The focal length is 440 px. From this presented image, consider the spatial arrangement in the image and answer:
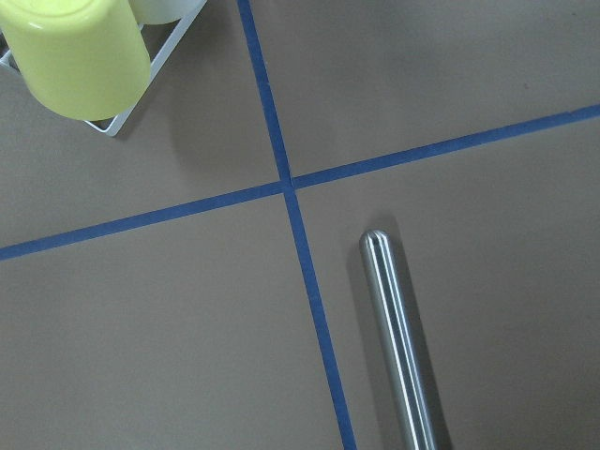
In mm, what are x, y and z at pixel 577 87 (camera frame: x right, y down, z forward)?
(222, -112, 348)

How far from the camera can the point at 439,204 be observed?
0.347 m

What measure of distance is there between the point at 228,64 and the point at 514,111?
0.763ft

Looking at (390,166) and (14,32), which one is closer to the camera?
(14,32)

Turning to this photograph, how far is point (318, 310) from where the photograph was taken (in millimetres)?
345

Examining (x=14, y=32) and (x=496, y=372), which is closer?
(x=14, y=32)

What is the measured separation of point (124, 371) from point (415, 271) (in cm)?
24.4

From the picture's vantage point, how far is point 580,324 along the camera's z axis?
0.341 metres

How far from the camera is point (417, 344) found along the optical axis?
34.3 centimetres

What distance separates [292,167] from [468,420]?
242 mm

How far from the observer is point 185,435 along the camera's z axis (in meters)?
0.343

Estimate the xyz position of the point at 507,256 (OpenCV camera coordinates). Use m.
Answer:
(0.163, 0.023, 0.344)

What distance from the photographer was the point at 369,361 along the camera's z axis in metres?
0.343

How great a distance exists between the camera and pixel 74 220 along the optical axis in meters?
0.351

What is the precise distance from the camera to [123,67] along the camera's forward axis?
0.245 metres

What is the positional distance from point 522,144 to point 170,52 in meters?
0.292

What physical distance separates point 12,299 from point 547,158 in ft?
1.453

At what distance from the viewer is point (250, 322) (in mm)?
346

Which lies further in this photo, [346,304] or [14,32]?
[346,304]

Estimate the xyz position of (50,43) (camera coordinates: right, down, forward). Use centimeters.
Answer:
(-11.9, -8.8, 20.6)

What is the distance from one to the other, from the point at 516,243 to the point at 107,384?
343 millimetres
